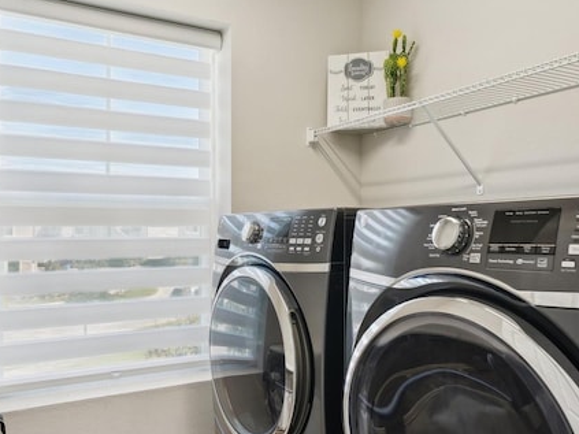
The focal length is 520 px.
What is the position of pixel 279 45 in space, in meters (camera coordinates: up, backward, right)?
(0.74, -2.27, -0.04)

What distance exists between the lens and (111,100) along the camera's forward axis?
79.3 inches

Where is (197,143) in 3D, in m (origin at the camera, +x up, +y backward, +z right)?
(0.31, -2.21, -0.39)

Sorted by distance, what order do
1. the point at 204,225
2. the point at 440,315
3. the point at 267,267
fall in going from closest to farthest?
the point at 440,315
the point at 267,267
the point at 204,225

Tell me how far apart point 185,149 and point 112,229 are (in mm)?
443

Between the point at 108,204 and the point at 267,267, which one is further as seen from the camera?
the point at 108,204

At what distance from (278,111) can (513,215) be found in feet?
4.85

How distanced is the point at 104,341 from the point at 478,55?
5.75 feet

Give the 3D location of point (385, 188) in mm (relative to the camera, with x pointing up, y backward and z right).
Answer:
(127, -2327, 426)

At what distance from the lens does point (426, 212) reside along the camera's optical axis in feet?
3.47

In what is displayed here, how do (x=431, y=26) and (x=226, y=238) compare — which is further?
(x=431, y=26)

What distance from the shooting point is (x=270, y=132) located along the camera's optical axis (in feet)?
7.33

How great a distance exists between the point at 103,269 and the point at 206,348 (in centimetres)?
54

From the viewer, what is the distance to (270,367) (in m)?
1.44

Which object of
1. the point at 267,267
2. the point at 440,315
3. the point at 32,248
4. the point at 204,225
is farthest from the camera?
the point at 204,225

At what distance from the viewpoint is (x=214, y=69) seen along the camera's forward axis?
7.36 feet

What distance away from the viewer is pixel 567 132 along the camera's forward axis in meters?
1.62

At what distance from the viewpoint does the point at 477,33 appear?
1.93 meters

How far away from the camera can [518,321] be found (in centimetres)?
84

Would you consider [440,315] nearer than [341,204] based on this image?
Yes

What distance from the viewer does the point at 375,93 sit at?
2251 mm

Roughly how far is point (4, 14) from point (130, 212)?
0.83 meters

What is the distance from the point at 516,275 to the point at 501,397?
0.67 ft
